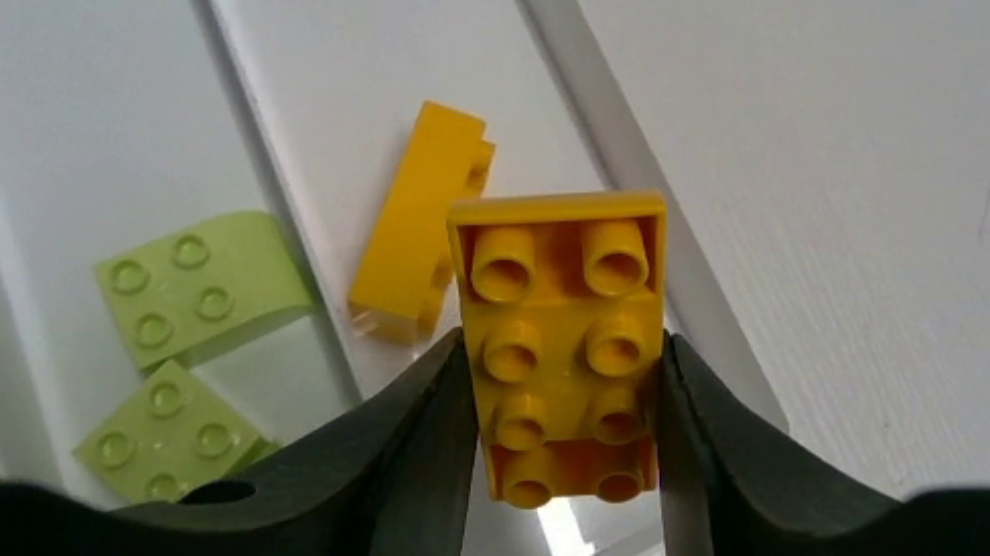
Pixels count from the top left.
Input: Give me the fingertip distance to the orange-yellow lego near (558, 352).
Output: ~0.8 in
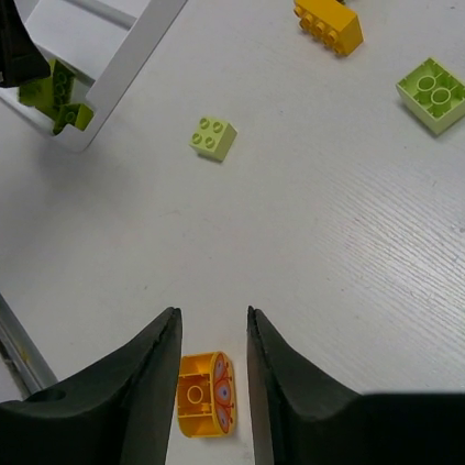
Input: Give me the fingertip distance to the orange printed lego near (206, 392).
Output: ~7.4 in
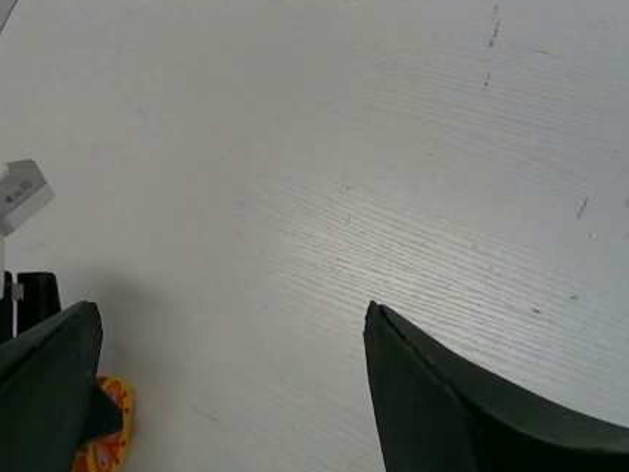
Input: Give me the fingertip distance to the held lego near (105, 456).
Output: ~10.1 in
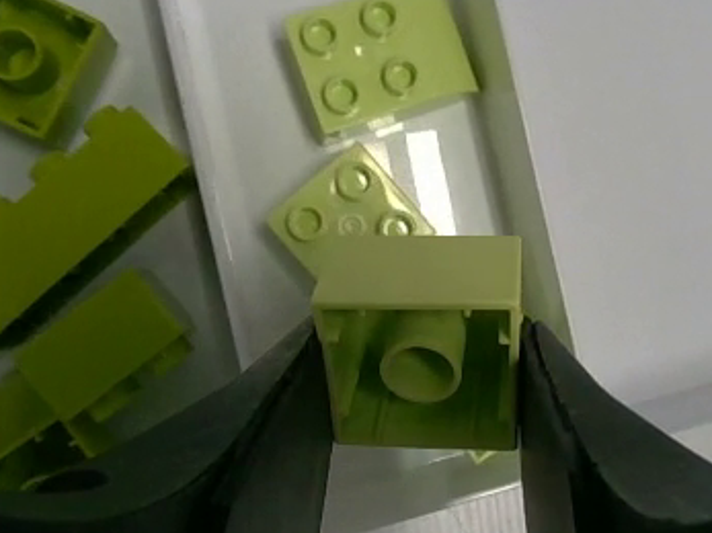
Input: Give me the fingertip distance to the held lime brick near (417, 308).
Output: ~1.1 in
